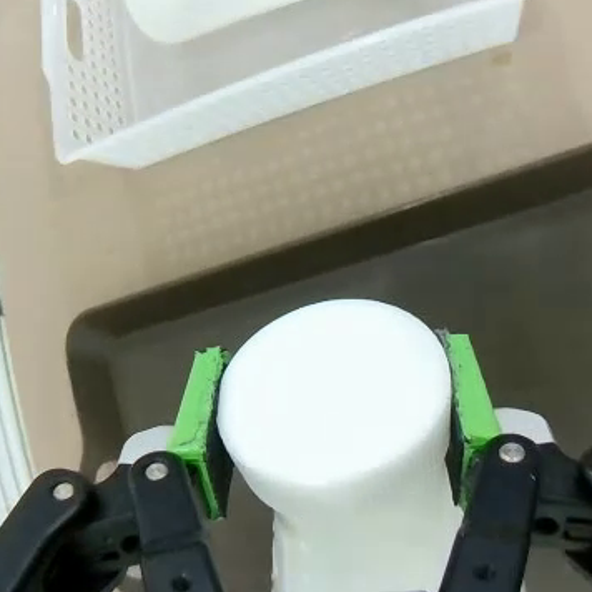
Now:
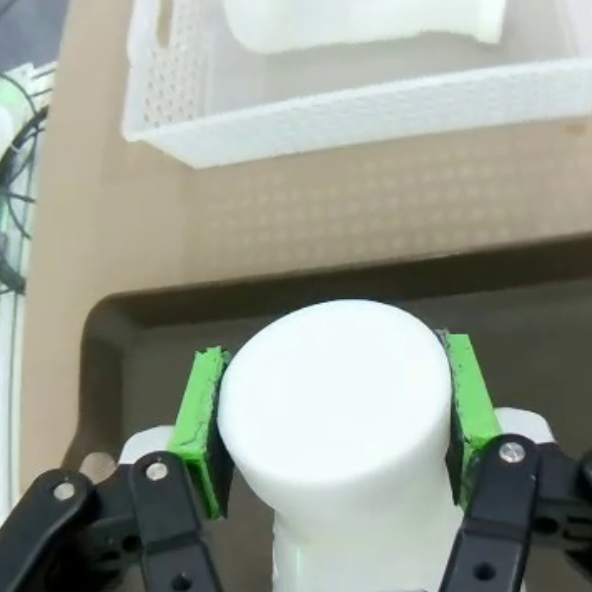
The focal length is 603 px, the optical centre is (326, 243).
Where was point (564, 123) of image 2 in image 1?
[488, 55]
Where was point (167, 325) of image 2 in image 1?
[143, 327]
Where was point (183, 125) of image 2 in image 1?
[113, 138]
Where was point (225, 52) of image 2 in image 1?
[141, 45]
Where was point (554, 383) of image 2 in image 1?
[521, 314]
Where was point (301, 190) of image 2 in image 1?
[242, 170]
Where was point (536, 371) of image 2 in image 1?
[501, 306]
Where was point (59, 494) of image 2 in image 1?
on the gripper
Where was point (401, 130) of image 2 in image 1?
[327, 93]
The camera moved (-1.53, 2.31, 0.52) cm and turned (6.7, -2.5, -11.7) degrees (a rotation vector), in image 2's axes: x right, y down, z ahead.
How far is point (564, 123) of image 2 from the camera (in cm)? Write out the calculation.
Match in image 1: (488, 55)
Lens distortion: too large to triangulate
Depth by eye ≈ 34.3 cm
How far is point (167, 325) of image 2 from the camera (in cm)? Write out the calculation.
Match in image 1: (143, 327)
Lens distortion: too large to triangulate
Depth by eye ≈ 37.8 cm
